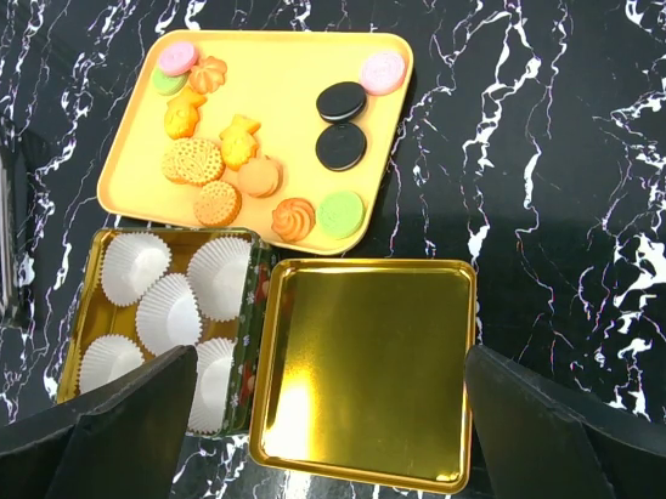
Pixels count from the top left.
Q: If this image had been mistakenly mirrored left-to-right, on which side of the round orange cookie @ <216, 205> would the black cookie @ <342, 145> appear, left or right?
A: left
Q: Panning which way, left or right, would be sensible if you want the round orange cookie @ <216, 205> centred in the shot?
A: left
